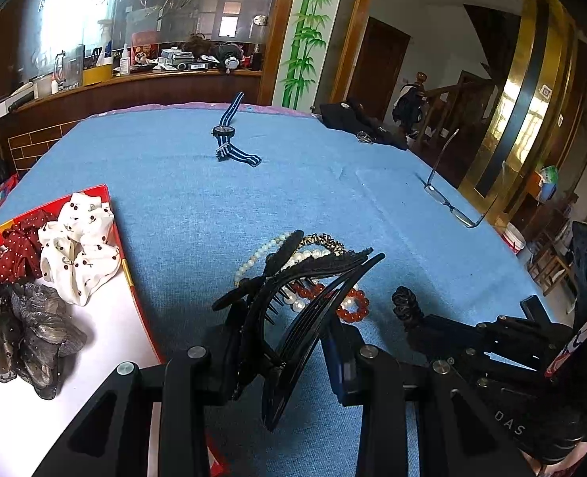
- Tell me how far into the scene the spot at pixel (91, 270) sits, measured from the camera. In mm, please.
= 128
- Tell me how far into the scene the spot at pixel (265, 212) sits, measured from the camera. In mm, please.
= 260
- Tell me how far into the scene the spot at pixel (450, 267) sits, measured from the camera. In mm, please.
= 266
